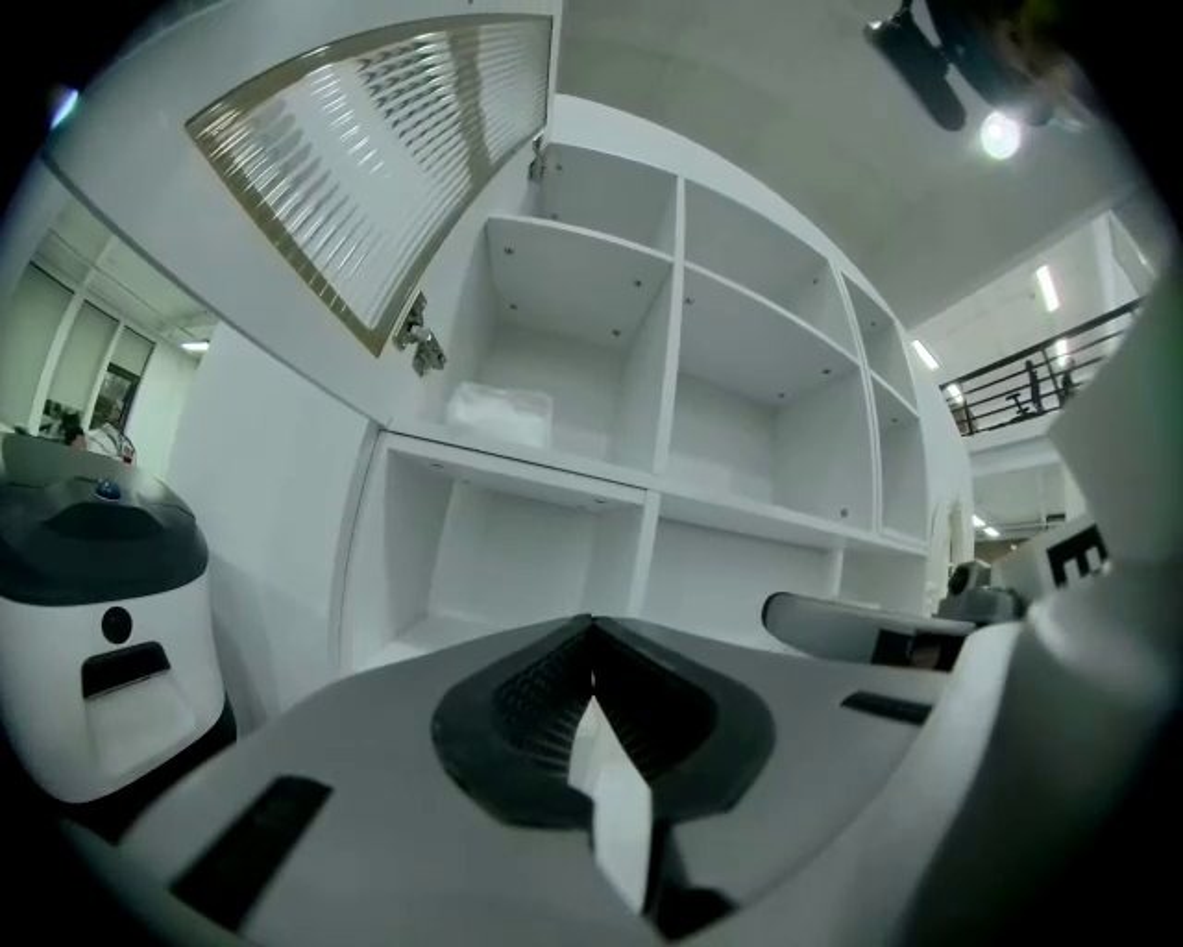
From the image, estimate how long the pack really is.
0.106 metres.
